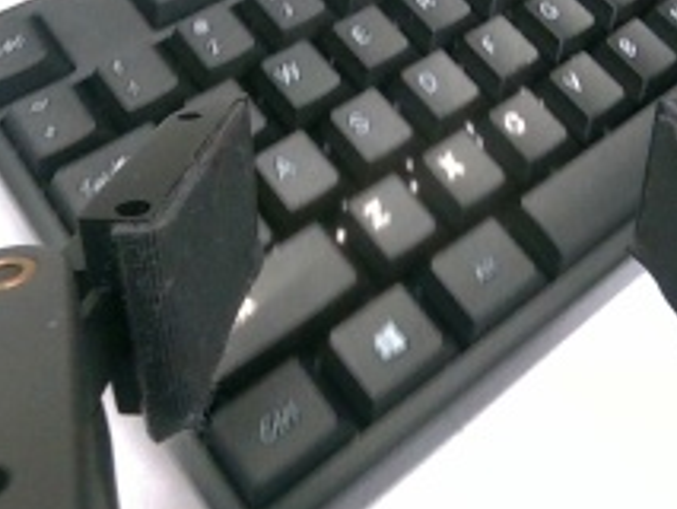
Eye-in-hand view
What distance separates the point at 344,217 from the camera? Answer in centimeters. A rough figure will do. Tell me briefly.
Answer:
Seen from the camera, the point at 344,217 lies at a depth of 14 centimeters.
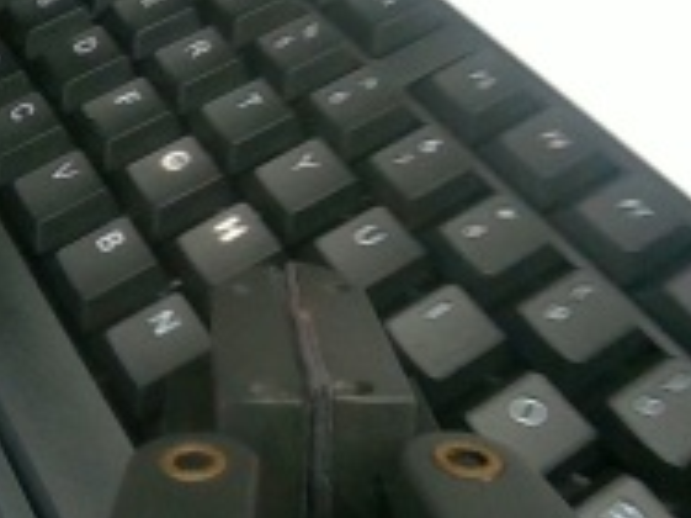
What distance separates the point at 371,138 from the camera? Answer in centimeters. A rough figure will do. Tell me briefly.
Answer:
Seen from the camera, the point at 371,138 lies at a depth of 15 centimeters.
